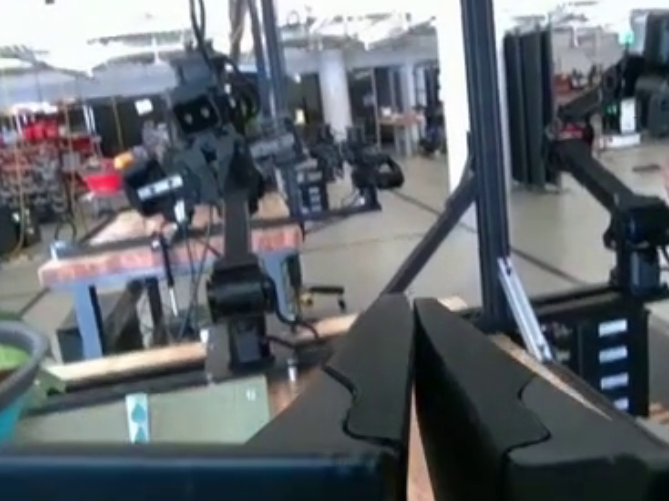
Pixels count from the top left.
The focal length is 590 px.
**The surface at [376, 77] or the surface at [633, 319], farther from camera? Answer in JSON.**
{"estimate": "surface at [376, 77]"}

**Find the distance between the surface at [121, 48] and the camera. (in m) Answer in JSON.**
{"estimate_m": 4.97}

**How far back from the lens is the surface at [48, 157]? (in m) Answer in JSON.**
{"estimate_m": 5.26}

